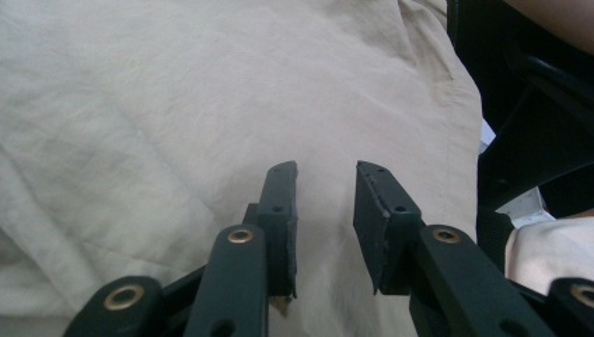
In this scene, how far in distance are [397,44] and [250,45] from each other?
4.61 inches

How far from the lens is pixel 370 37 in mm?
220

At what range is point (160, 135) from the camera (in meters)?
0.132

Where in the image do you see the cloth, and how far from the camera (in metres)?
[174, 106], 0.140 metres

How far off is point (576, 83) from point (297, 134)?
263 millimetres

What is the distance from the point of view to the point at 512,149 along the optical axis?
13.90 inches

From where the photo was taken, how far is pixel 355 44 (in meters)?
0.211

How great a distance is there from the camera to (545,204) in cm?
125.4

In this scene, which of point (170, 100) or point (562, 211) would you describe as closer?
point (170, 100)

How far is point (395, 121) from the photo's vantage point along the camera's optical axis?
0.189 m

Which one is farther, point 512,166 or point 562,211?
point 562,211

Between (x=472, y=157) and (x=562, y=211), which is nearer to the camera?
(x=472, y=157)

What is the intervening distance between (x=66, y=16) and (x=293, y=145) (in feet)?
0.388

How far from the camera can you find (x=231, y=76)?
16.0 centimetres

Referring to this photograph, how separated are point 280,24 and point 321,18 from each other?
3.5cm

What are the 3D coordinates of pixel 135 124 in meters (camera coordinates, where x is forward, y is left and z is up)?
(0.129, 0.069, 0.019)

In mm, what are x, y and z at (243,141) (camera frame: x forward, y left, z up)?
(136, 24, 12)

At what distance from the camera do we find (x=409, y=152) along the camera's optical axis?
0.595ft
